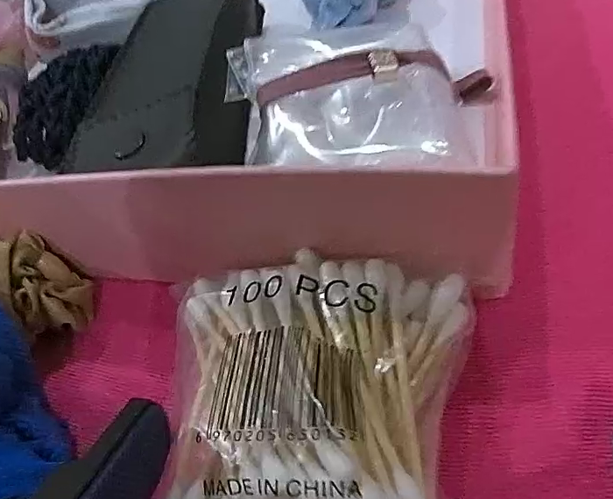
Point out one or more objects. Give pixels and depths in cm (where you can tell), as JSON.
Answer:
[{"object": "clear pouch", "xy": [351, 109]}, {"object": "scrunchie", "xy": [40, 284], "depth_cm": 15.8}, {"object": "black case", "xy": [167, 100], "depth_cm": 18.2}, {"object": "pink box", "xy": [185, 214], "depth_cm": 13.4}]

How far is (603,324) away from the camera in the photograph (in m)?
0.124

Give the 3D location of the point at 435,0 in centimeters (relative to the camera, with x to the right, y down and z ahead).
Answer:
(6.0, -12.2, 24.0)

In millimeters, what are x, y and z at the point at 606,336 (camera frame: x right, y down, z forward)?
(76, 23, 122)

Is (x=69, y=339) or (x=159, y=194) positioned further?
(x=69, y=339)

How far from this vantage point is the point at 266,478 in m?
0.093

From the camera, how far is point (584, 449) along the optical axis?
10.7cm

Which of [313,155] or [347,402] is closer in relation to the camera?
[347,402]

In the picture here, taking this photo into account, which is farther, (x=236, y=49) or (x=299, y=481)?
(x=236, y=49)

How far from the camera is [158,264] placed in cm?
15.7

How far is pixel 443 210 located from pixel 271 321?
4.4cm

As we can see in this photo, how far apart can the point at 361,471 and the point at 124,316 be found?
10.1 cm

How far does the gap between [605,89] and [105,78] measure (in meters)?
0.200

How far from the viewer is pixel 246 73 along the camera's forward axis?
0.191 metres

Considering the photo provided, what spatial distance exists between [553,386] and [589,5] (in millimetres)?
198

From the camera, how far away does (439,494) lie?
0.311 ft

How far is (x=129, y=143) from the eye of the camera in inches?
6.78

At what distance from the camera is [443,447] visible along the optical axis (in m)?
0.117
